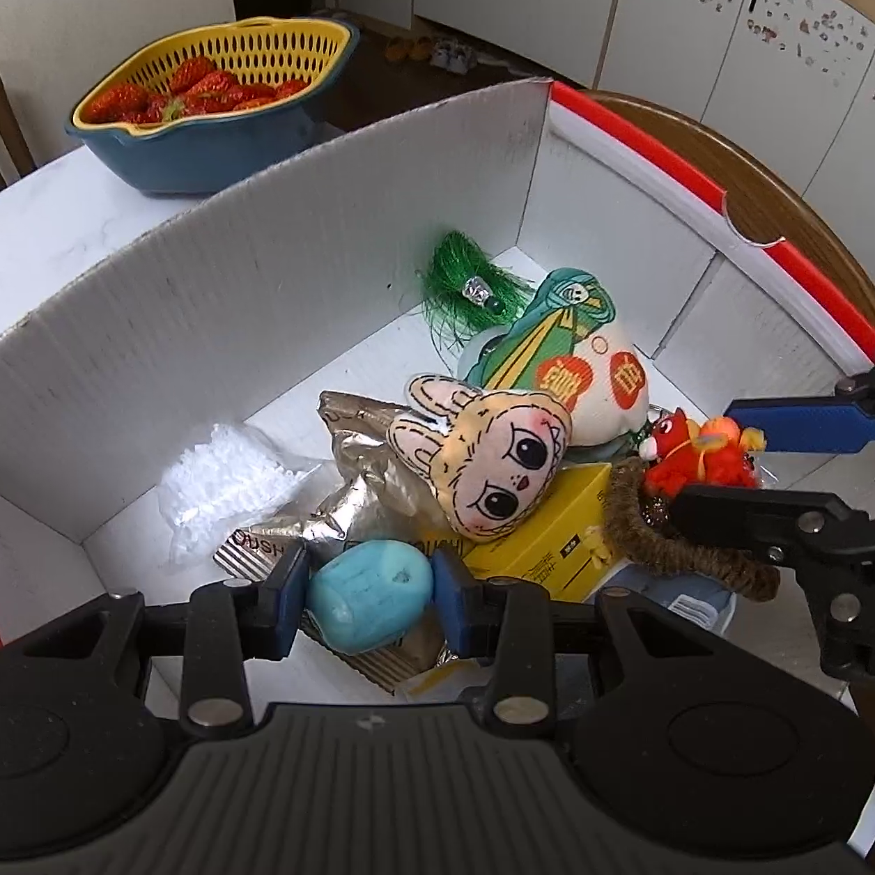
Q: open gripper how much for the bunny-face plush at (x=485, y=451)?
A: 5.4 centimeters
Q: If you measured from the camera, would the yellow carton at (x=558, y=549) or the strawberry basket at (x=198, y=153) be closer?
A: the yellow carton
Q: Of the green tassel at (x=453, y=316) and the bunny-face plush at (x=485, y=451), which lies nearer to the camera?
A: the bunny-face plush
